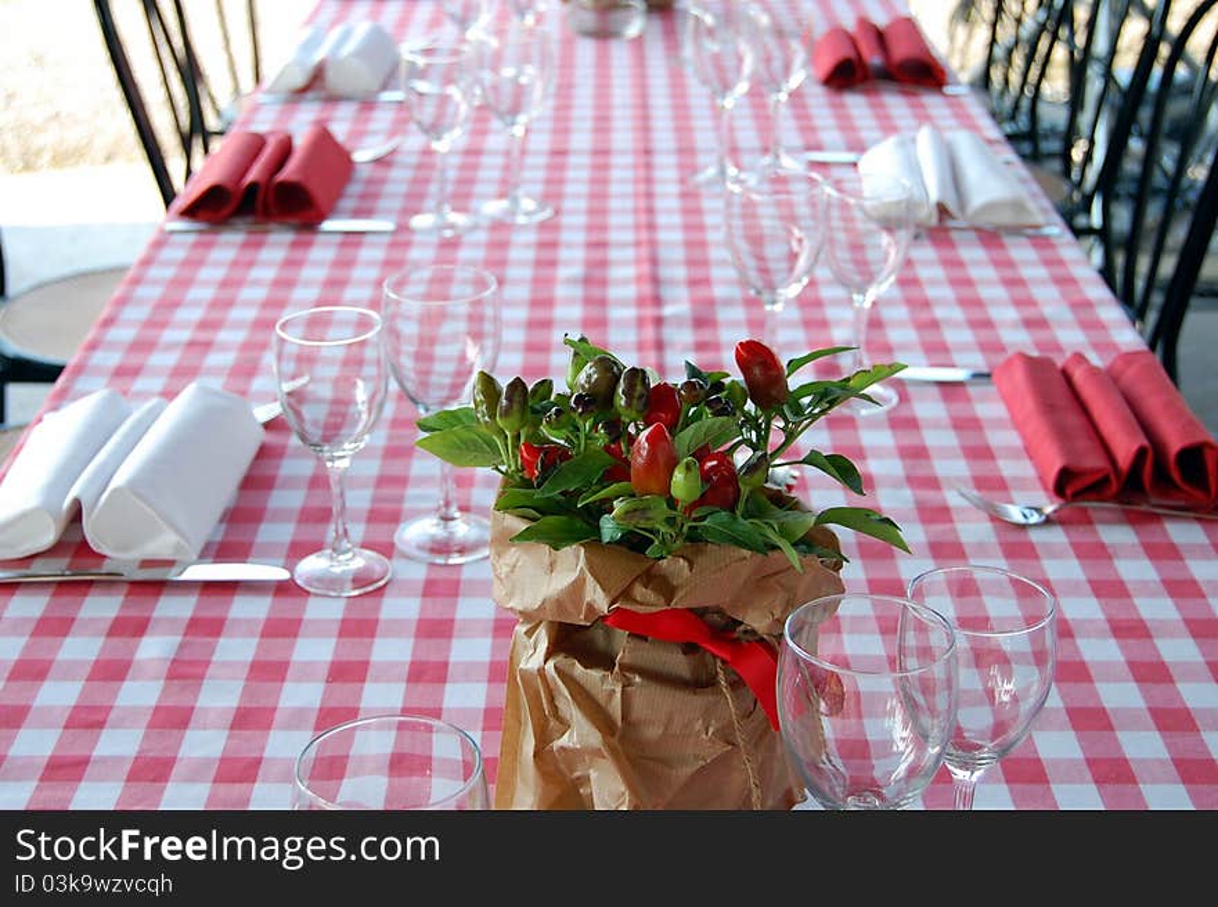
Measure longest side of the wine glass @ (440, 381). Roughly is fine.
18 cm
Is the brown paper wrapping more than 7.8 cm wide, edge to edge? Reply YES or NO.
YES
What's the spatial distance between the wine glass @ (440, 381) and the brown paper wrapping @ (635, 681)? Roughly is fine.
33 cm
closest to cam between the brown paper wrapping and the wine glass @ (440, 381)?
The brown paper wrapping
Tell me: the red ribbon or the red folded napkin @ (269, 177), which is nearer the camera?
The red ribbon
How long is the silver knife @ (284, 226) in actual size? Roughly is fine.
19 cm
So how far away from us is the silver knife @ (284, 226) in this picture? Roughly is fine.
193 cm
